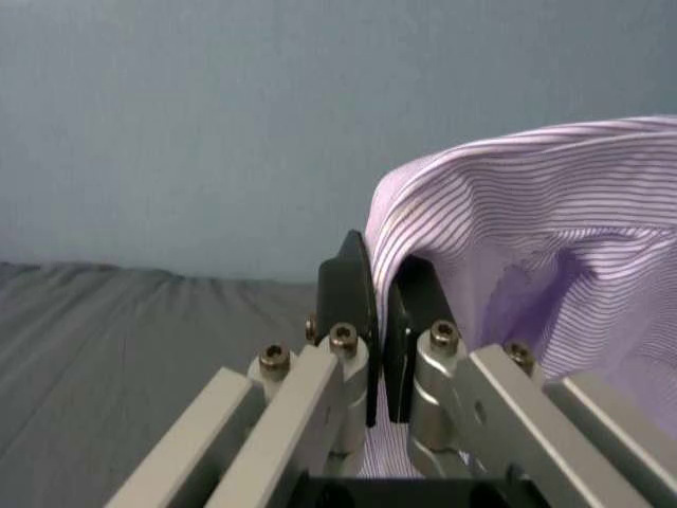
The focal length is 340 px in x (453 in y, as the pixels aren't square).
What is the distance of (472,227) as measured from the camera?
11.9 cm

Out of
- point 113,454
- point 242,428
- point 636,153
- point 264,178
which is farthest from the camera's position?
point 264,178

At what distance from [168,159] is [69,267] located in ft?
0.97

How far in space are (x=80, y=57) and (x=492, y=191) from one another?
56.3cm

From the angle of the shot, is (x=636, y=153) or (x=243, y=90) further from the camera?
(x=243, y=90)

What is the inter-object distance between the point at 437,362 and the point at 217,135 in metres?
0.48

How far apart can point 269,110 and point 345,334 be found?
423mm

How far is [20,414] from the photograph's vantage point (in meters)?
0.42

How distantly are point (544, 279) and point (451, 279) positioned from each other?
0.148ft

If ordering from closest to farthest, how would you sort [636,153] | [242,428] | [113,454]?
[242,428]
[636,153]
[113,454]

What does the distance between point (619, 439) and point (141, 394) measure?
18.55 inches

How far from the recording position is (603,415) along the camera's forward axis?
68mm

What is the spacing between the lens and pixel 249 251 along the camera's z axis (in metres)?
0.60

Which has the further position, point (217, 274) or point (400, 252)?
point (217, 274)

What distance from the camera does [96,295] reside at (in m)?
0.57

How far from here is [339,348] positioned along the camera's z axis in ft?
0.30

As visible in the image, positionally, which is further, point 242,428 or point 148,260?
point 148,260

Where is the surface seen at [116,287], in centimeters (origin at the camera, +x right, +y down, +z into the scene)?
(-37.7, 4.0, 59.0)

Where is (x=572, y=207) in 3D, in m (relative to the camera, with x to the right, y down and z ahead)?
(0.084, -0.013, 0.121)

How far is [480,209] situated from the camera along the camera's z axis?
4.64 inches

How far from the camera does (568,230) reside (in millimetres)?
126

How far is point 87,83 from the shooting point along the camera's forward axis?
483 millimetres

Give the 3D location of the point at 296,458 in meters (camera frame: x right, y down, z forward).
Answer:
(-0.007, 0.029, 0.065)
